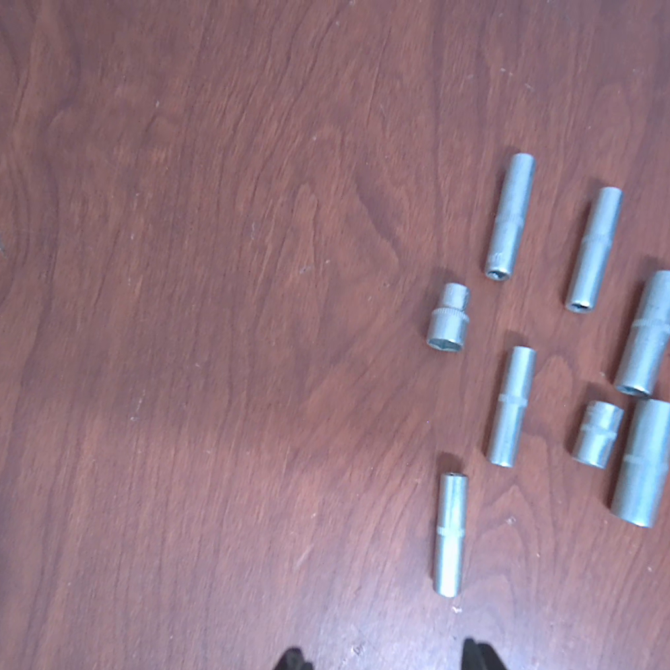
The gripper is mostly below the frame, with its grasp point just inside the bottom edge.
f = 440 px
The camera sees the long socket @ (513,400) at a depth of 18.3 centimetres.
With respect to the gripper tips, the lateral displacement of the slim socket @ (663,292) is 11.1 centimetres right.
The fingertips would draw even with the slim socket @ (663,292) after a forward move of 12.0 centimetres.
Per the wrist feed, pointing the jaws at the slim socket @ (663,292) needs a move up.
To bring the jaws onto the long socket @ (513,400) vertically in the wrist view, the gripper should travel 0.5 centimetres up.
In this image, the long socket @ (513,400) sits on the gripper's right.
